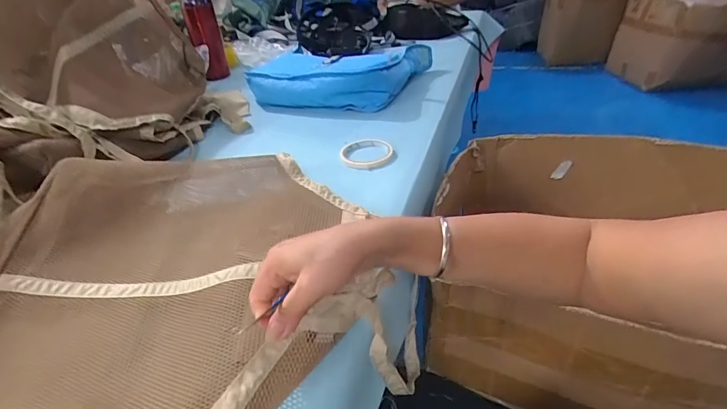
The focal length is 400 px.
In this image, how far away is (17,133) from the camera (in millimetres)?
527

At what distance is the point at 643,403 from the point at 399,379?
10.97 inches

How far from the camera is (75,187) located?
51.9 centimetres

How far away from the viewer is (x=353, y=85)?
0.79 m

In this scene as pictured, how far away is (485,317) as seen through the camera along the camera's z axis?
492mm

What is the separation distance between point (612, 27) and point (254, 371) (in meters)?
2.71

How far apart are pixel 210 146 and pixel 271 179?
252 millimetres

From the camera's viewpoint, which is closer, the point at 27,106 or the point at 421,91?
the point at 27,106

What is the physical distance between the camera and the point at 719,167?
0.72 meters

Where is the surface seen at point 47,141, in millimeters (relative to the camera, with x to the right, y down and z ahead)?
(-422, -84, 533)

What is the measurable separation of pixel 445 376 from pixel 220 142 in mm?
573

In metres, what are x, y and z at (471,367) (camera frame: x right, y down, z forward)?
(0.148, 0.223, 0.547)

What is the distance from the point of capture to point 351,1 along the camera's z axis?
3.774ft

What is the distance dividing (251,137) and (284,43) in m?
0.45

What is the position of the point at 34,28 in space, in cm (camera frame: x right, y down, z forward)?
(-55.6, -29.8, 67.4)

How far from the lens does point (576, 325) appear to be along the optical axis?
0.44 m

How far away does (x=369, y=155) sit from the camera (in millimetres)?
692

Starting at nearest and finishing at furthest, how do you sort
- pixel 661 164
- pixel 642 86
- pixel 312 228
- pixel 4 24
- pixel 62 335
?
1. pixel 62 335
2. pixel 312 228
3. pixel 4 24
4. pixel 661 164
5. pixel 642 86

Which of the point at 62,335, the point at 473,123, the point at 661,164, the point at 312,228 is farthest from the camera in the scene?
the point at 473,123

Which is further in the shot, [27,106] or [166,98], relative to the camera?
[166,98]

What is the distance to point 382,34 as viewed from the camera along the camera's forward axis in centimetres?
118.0

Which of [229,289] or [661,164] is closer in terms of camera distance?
[229,289]

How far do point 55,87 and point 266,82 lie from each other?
361 millimetres
